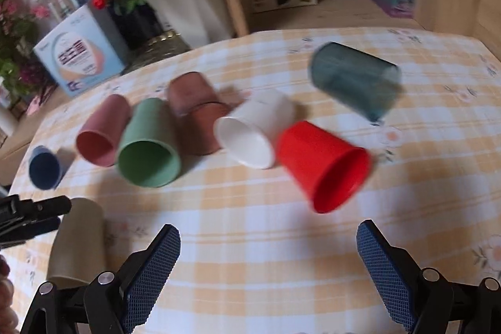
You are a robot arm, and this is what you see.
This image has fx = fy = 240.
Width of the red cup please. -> 5.2 cm wide.
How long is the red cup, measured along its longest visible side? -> Looks like 8.3 cm.
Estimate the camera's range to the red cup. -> Estimated at 17.2 cm.
